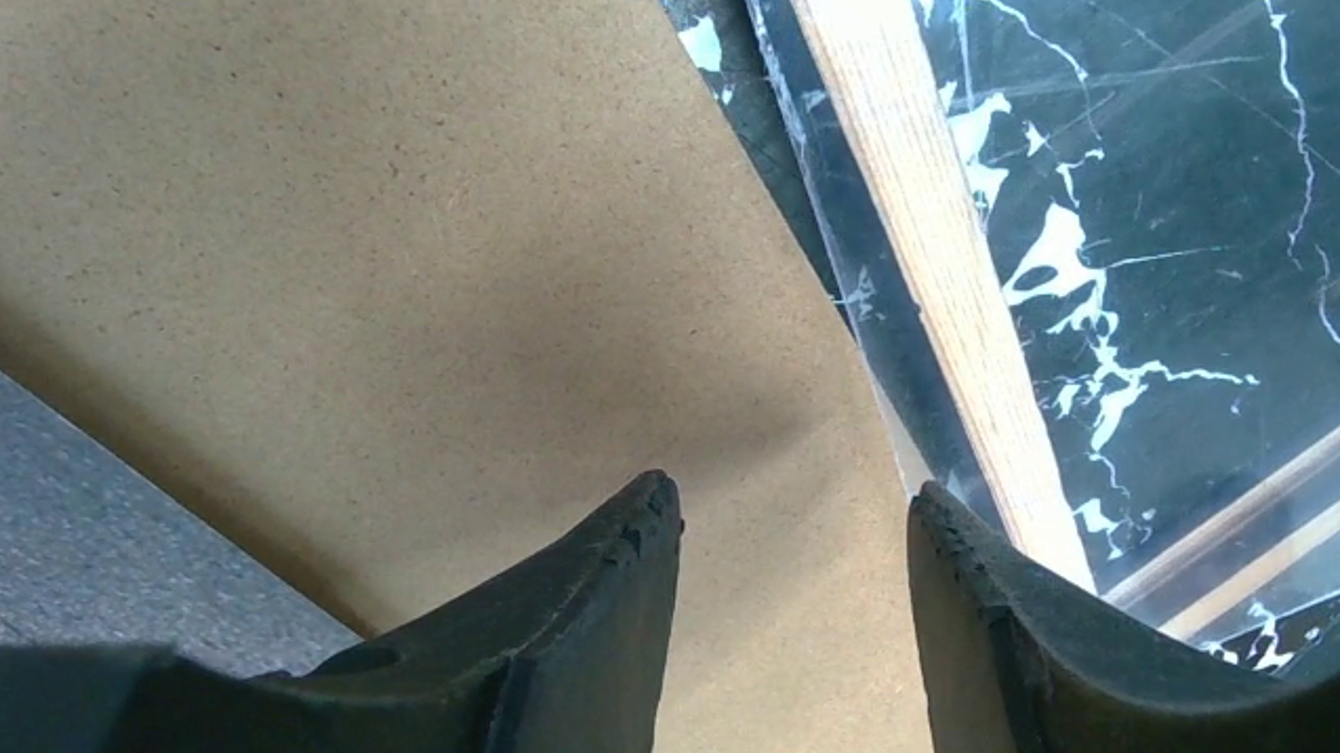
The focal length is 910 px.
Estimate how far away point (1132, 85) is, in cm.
16.2
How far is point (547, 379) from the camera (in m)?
0.14
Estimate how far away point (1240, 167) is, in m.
0.18
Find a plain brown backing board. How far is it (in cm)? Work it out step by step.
Pixel: (358, 238)
Edge pixels: (13, 375), (863, 375)
Span in pixels = 863 - 13 = 850 px
Actual span ≈ 12.1 cm
Distance = focal length × actual span / span in pixels = 910 × 12.1 / 850 = 13.0 cm
